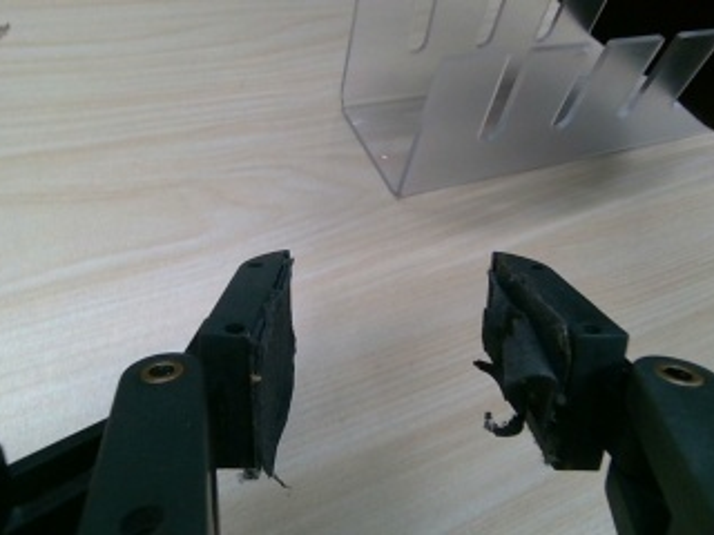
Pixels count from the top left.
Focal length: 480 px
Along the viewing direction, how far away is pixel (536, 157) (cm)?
22.8 cm
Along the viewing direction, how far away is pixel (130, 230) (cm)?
17.8 cm
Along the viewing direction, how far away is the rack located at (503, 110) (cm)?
19.5 cm
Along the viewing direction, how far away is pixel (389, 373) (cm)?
16.3 cm
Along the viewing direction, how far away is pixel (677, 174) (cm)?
25.9 cm
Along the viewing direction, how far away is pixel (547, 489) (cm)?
15.0 cm
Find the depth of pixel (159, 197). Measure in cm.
18.9 cm
